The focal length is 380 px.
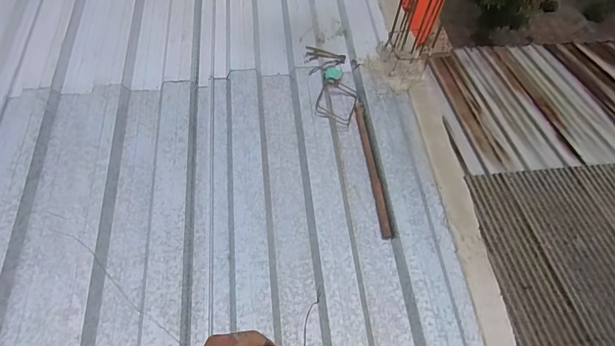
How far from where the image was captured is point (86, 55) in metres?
1.954

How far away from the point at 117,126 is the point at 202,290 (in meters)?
0.881

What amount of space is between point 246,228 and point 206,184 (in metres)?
0.307

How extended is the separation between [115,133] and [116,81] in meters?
0.343

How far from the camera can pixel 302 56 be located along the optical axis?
1.985m

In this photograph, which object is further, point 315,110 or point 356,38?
point 356,38

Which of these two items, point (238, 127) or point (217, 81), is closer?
point (238, 127)

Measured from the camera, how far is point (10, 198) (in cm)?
156.2

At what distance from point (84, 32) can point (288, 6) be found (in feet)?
3.702

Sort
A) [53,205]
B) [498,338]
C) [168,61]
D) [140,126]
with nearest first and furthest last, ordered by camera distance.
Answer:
1. [498,338]
2. [53,205]
3. [140,126]
4. [168,61]

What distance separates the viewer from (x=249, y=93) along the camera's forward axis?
1836 mm

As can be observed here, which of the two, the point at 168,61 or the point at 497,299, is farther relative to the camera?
the point at 168,61

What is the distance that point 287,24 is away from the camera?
2.150 meters

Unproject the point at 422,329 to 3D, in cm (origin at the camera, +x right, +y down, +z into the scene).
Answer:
(41.5, 56.8, 136.1)

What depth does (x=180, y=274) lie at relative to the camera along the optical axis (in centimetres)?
140.9

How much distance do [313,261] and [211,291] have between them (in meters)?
0.405

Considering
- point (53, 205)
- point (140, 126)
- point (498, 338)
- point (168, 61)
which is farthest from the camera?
point (168, 61)

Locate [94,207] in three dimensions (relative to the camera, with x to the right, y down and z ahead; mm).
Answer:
(-870, 143, 1540)

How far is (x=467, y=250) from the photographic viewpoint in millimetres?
1563

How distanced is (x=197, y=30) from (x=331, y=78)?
0.816m

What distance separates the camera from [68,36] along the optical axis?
6.562 ft

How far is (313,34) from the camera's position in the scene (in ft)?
6.886

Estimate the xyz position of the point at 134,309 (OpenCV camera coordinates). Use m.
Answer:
(-0.646, 0.510, 1.403)
